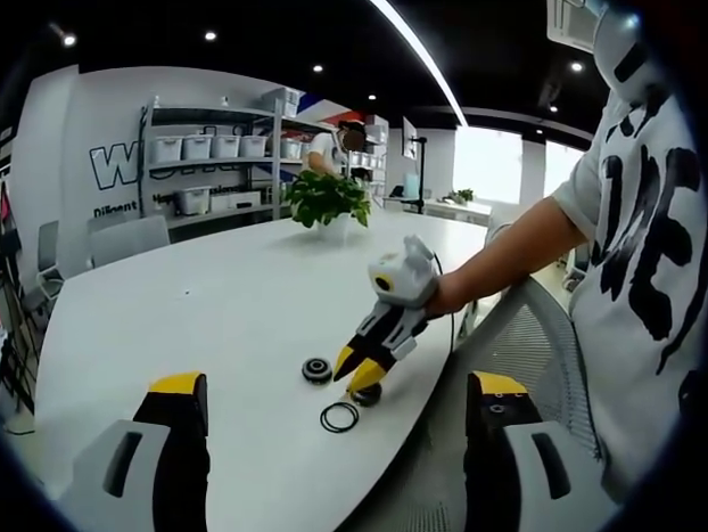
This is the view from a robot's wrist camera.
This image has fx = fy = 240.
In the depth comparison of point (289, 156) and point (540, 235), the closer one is point (540, 235).
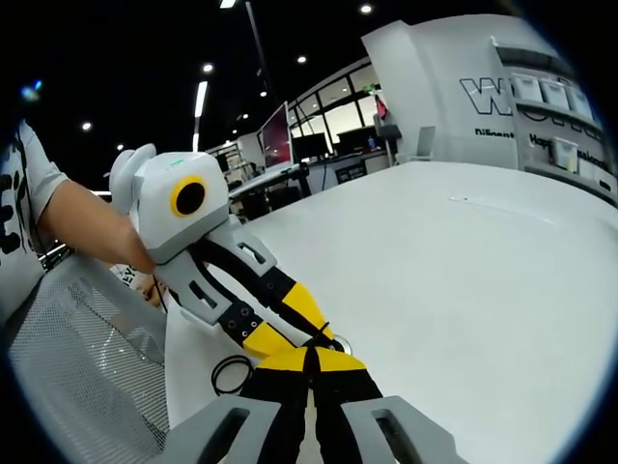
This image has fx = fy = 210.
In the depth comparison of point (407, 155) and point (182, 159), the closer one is point (182, 159).
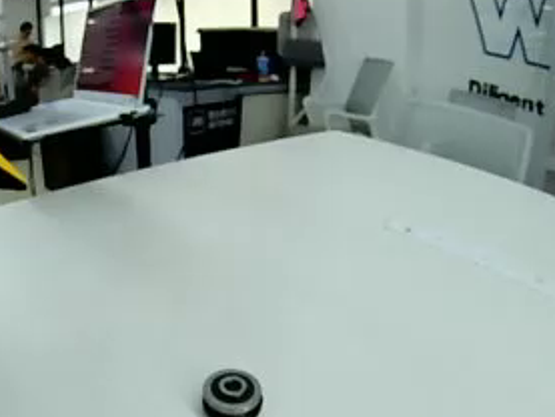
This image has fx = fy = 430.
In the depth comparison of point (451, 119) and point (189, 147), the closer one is point (451, 119).
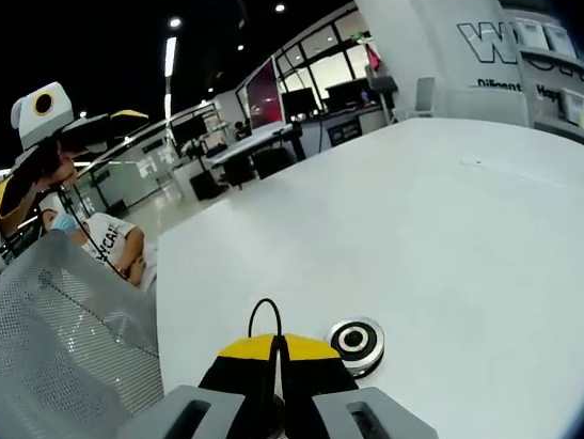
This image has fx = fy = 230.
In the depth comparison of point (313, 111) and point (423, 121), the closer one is point (423, 121).
